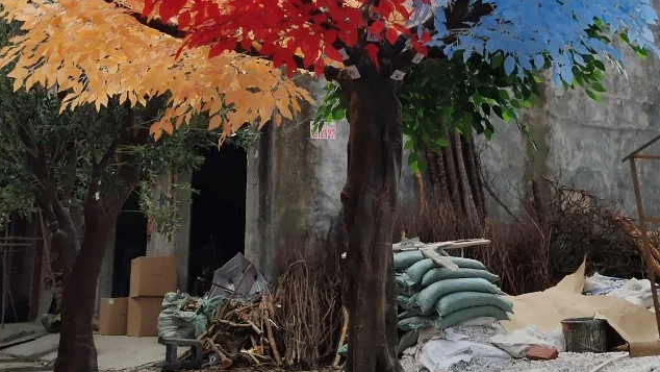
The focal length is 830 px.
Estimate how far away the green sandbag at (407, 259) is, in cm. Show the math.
Endpoints: (393, 258), (424, 258)
Real span ~ 38.3 cm
Span in the image = 424 - 393 = 31 px
Depth = focal length * real span / span in the image = 830 * 38.3 / 31 = 1025.5 cm
